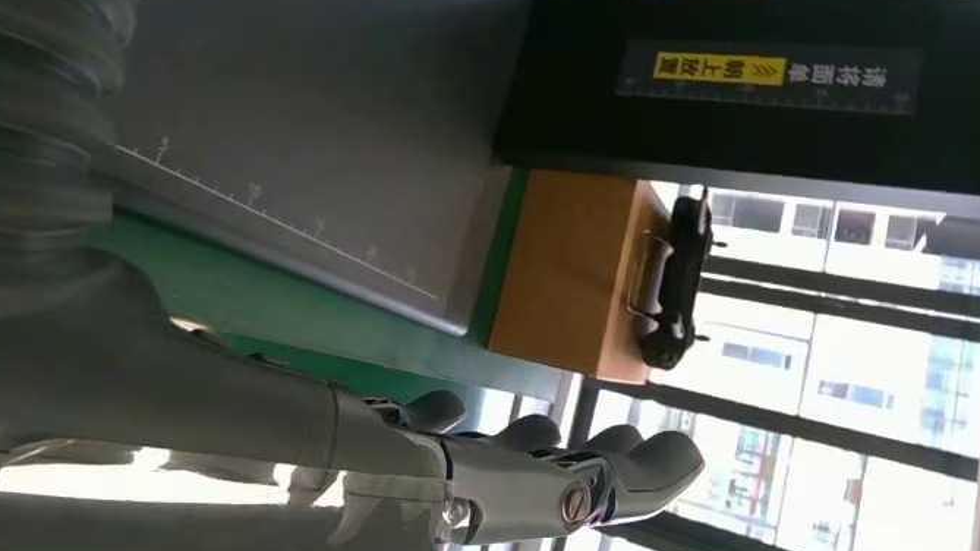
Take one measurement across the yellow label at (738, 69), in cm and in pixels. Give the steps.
Physical size ~ 9.3 cm
Opposite edges: (655, 64), (784, 72)
Size in pixels = sqrt((784 - 655)**2 + (72 - 64)**2) = 129 px
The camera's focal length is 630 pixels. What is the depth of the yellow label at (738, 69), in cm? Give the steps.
Depth = focal length * physical size / size in pixels = 630 * 9.3 / 129 = 45.4 cm
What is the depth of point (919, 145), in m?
0.396
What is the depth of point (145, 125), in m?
0.252
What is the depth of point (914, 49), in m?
0.411
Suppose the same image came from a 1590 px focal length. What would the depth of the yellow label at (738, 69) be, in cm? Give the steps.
Depth = focal length * physical size / size in pixels = 1590 * 9.3 / 129 = 114.6 cm
